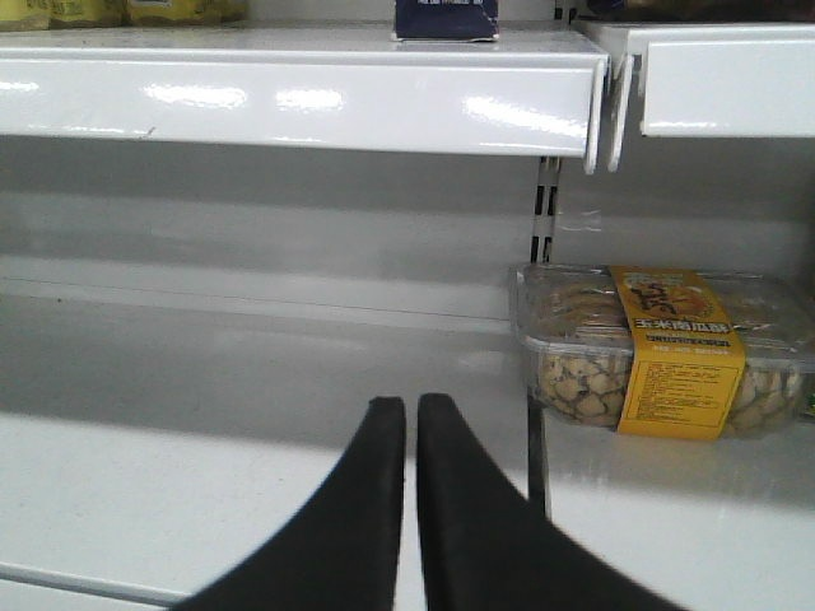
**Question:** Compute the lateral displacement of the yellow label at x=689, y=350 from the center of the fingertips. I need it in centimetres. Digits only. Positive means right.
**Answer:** 20.0

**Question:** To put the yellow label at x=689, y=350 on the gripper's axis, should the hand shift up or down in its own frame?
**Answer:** down

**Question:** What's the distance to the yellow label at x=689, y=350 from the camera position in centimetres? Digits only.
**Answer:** 43.7

